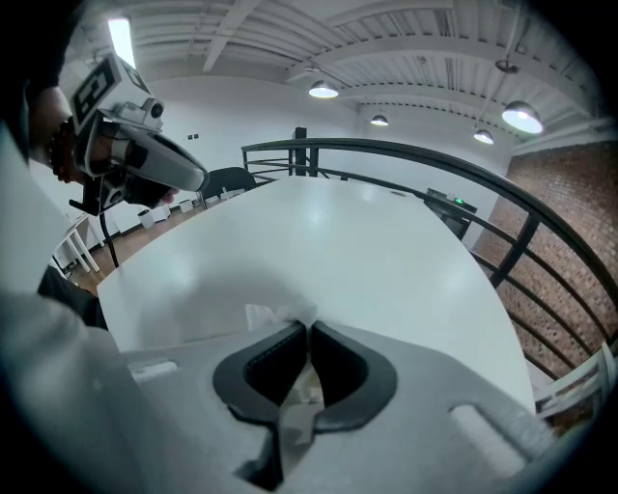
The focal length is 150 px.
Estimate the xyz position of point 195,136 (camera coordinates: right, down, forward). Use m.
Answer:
(-2.269, -2.218, 1.992)

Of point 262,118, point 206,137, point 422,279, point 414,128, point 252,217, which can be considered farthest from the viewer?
point 414,128

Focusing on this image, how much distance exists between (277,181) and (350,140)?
0.58m

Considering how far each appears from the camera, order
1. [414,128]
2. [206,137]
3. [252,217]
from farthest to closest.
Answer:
[414,128] > [206,137] > [252,217]

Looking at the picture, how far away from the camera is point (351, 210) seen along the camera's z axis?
33.2cm

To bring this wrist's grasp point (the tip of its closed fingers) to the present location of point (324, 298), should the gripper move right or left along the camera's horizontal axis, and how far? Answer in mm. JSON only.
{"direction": "right", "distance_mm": 21}

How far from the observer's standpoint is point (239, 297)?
0.443 ft

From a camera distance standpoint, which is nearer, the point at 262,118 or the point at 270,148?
the point at 270,148

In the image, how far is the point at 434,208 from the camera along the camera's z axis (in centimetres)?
415.0

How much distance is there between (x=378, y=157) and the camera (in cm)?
440.4

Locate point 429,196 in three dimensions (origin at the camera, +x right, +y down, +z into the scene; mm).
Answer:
(600, -269, 600)

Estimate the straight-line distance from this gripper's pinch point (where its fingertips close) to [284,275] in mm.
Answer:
65

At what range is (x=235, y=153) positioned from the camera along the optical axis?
8.810 ft

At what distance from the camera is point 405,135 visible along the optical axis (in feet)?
11.51

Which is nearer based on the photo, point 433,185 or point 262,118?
point 262,118

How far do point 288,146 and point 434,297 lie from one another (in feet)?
4.76

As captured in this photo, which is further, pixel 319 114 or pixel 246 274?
pixel 319 114

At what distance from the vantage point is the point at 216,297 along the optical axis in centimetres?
13.2

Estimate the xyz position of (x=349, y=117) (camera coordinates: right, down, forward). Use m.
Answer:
(1.307, -4.542, 3.931)

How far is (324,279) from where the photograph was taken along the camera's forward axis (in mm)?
160

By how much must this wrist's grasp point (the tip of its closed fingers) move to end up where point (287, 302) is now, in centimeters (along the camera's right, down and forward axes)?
(-1.6, -0.2, 2.8)

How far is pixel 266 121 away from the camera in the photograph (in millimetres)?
2653

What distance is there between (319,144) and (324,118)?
4022 millimetres

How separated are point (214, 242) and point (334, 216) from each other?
0.23 m

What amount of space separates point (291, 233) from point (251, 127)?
3.77m

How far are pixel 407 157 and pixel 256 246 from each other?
838mm
